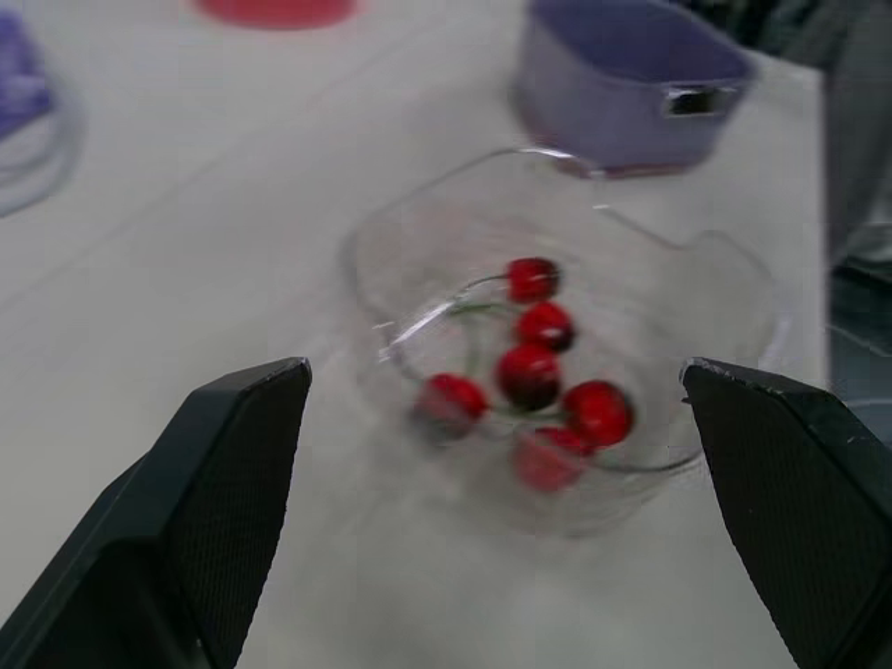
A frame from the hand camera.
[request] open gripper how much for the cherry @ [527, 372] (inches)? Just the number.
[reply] 1.2
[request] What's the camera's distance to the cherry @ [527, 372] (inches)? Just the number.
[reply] 10.1
